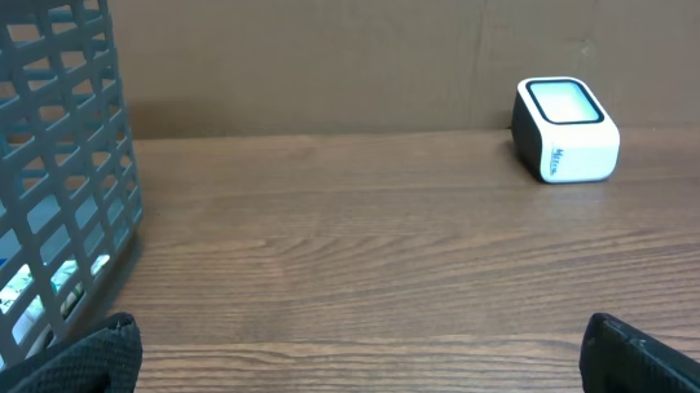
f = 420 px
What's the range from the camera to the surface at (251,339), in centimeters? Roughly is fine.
Close to 31 cm.
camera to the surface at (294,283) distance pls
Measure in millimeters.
Maybe 355 mm.
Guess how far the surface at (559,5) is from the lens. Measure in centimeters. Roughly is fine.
It's 54 cm away.
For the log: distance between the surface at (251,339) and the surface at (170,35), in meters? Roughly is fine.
roughly 0.46 m
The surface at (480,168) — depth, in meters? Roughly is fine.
Looks like 0.52 m.
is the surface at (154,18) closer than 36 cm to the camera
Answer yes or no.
No.
